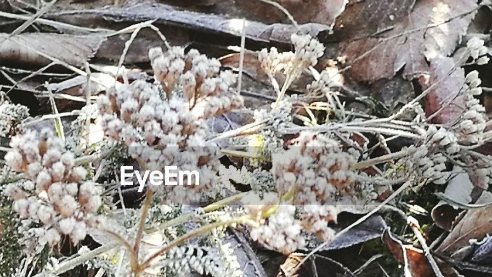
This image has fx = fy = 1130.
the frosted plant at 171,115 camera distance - 28 centimetres
